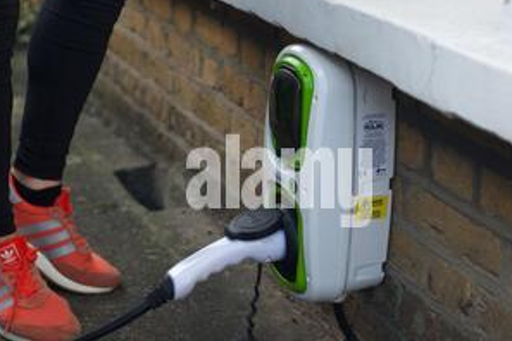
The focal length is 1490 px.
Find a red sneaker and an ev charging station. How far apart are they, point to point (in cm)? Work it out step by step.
Red sneaker: at (18, 297), depth ≈ 277.4 cm
Ev charging station: at (359, 159), depth ≈ 258.0 cm
Gap across the image ≈ 67.5 cm
Depth gap = 277.4 - 258.0 = 19.4 cm
Straight-line distance = √(gap across the image² + depth gap²) = √(67.5² + 19.4²) = 70.2 cm
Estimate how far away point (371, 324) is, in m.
2.775
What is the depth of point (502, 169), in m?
2.375
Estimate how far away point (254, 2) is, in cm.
281.9
